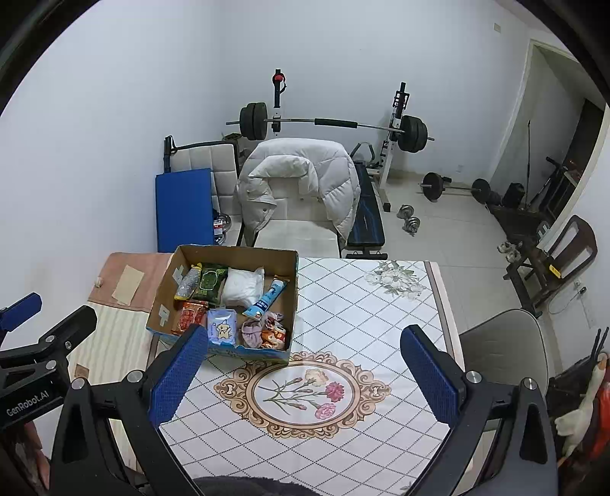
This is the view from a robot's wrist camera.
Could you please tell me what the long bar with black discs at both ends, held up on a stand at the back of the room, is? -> It is a barbell loaded with weight plates.
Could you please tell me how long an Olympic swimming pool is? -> 50 metres
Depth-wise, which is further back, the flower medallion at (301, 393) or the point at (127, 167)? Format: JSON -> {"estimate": "point at (127, 167)"}
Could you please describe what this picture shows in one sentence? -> Two robotic grippers reach over a table with a patterned tablecloth and an open box of packaged snacks, in a white-walled room with exercise equipment at the back.
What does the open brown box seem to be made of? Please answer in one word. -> Cardboard
